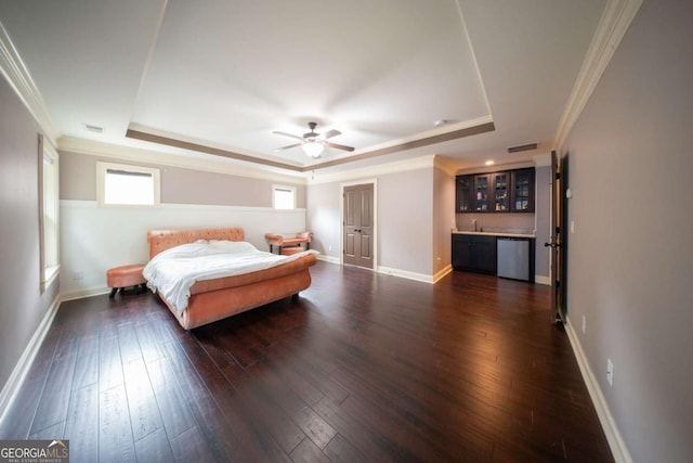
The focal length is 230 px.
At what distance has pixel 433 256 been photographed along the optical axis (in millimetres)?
4516

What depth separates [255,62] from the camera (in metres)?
2.02

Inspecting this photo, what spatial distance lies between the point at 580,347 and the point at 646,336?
1.31 m

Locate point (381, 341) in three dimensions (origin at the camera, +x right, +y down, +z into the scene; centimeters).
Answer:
(36, 112, 239)

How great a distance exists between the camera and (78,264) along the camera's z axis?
358 centimetres

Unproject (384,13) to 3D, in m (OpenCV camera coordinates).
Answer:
(0.25, -1.44, 1.54)

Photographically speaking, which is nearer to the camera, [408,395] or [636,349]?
[636,349]

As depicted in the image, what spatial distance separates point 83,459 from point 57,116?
139 inches

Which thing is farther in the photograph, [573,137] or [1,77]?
[573,137]

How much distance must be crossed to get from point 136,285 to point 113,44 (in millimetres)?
3745

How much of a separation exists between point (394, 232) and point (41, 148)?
5068 mm

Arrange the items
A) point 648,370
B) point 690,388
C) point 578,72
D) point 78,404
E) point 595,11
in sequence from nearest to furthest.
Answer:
point 690,388 < point 648,370 < point 595,11 < point 78,404 < point 578,72

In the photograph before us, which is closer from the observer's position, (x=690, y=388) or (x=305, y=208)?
(x=690, y=388)

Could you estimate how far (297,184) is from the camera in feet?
22.1

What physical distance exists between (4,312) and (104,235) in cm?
268

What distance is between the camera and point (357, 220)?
227 inches

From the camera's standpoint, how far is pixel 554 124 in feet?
9.38

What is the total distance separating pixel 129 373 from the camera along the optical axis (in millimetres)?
1921

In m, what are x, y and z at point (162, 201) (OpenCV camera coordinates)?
(-3.45, -0.57, 4.38)

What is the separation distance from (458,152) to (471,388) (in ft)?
11.9

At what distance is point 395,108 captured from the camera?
2.84 meters

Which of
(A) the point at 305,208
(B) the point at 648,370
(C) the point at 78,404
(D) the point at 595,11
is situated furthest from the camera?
(A) the point at 305,208

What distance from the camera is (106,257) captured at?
3.81 meters
